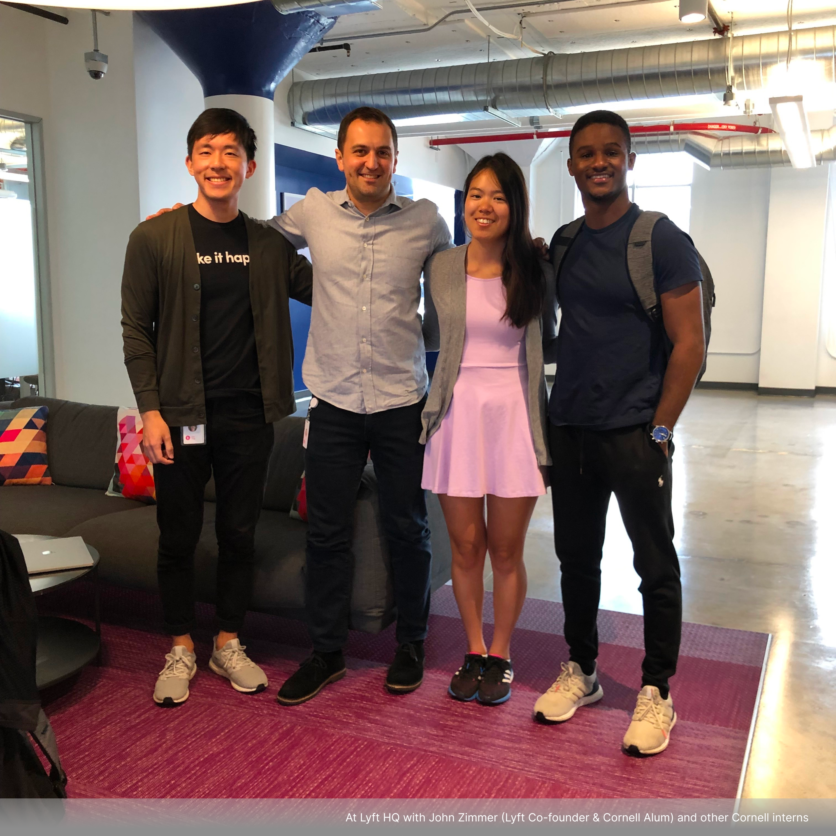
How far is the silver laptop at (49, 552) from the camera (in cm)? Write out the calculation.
Endpoints: (23, 555), (87, 546)
True size ≈ 21.4 cm
Apparent size = sqrt((87 - 23)^2 + (555 - 546)^2) = 65 px
Focal length ≈ 820 px
Distance = focal length * true size / apparent size = 820 * 21.4 / 65 = 270.0 cm
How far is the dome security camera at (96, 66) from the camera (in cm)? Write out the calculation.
Endpoints: (96, 50), (96, 79)
True size ≈ 18.0 cm
Apparent size = 79 - 50 = 29 px
Distance = focal length * true size / apparent size = 820 * 18.0 / 29 = 509.0 cm
